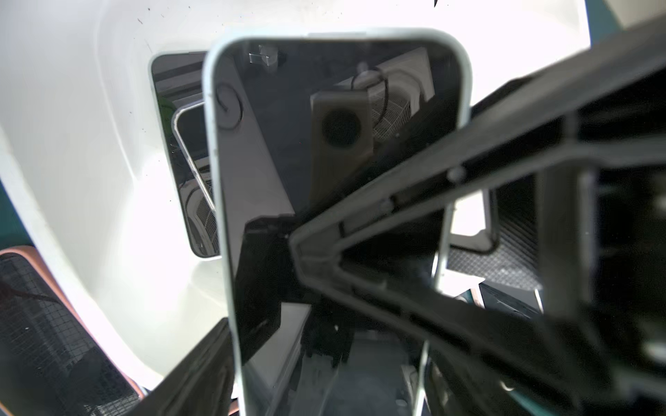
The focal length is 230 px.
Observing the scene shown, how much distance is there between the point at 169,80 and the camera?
0.551 feet

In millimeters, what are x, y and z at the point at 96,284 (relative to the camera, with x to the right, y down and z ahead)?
(-119, 39, 118)

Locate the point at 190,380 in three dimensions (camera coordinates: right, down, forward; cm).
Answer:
(-3.6, 4.4, 6.1)

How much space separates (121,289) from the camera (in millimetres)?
129

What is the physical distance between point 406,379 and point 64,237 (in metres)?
0.160

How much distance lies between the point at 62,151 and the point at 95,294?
74mm

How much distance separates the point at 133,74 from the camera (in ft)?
0.549

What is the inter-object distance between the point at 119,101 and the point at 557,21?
32.6 cm

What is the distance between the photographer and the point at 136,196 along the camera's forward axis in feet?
0.541

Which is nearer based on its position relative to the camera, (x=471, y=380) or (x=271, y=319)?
(x=471, y=380)

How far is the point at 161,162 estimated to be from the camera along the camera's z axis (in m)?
0.178

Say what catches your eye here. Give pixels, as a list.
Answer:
- phone (323, 145)

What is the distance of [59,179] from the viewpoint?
4.66 inches

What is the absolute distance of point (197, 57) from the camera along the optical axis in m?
0.172

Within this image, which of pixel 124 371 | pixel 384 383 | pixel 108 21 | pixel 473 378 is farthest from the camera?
pixel 108 21

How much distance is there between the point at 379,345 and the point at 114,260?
151mm

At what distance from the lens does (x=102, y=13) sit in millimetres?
152
